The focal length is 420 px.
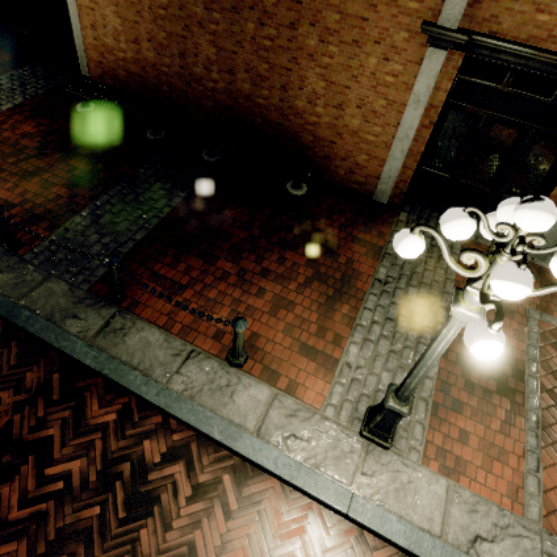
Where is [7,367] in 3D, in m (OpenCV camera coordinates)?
(-3.49, 1.11, 5.50)

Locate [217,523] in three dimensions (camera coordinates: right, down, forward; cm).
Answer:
(-65, 254, 481)

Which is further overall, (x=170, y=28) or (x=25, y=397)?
(x=170, y=28)

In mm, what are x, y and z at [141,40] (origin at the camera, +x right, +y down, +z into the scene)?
(-2899, -5028, 8200)

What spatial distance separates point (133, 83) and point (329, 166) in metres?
4.93

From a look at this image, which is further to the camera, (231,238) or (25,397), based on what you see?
(231,238)

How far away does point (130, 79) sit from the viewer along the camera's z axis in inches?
355

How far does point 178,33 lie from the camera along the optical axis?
7.76m

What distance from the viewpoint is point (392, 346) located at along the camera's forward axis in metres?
6.32

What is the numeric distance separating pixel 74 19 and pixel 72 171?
4585 millimetres

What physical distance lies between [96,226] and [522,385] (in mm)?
6964

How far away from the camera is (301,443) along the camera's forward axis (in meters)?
5.30

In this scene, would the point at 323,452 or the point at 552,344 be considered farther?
the point at 552,344

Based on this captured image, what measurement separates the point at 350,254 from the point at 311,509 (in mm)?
3911

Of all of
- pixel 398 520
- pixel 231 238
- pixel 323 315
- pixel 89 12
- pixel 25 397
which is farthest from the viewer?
pixel 89 12

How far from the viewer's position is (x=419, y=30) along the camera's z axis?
611 cm

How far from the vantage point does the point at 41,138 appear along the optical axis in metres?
8.40

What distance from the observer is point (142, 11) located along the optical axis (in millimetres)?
7733

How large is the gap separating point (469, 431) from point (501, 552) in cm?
124

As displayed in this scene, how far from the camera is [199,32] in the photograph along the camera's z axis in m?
7.56

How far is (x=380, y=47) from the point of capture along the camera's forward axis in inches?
256

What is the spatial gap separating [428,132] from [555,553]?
594cm

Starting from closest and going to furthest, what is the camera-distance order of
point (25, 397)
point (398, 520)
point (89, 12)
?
1. point (398, 520)
2. point (25, 397)
3. point (89, 12)
